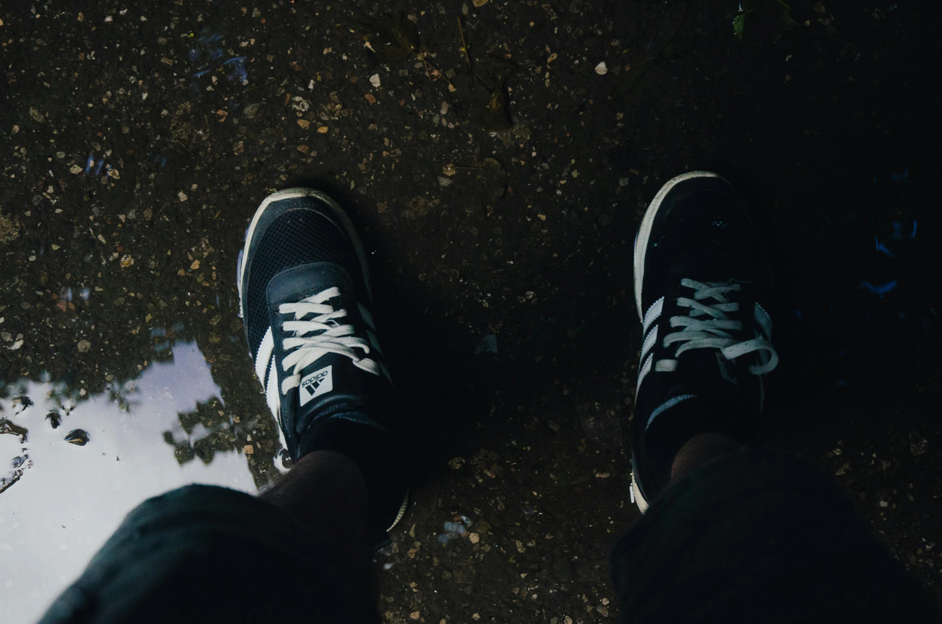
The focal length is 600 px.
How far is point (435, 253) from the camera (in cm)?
48.1
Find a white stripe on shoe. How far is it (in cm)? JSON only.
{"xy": [264, 356], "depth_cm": 47.9}
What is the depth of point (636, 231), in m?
0.474
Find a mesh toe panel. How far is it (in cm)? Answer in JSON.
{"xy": [292, 253], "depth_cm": 48.7}
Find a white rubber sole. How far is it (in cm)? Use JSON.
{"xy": [649, 224], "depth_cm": 46.6}
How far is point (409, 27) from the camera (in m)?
0.466
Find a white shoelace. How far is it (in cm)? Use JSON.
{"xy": [718, 328], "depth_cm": 45.9}
